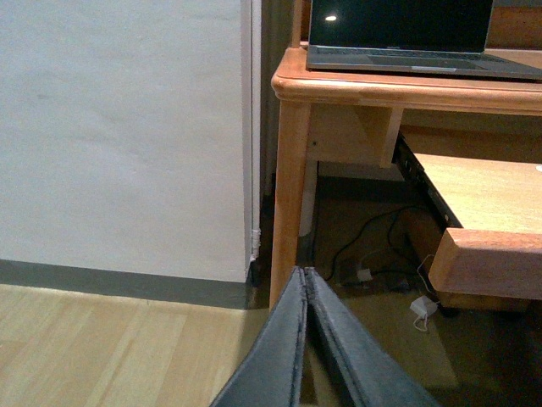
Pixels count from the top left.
The range from the camera to the wooden leg @ 294,114 is 410 millimetres.
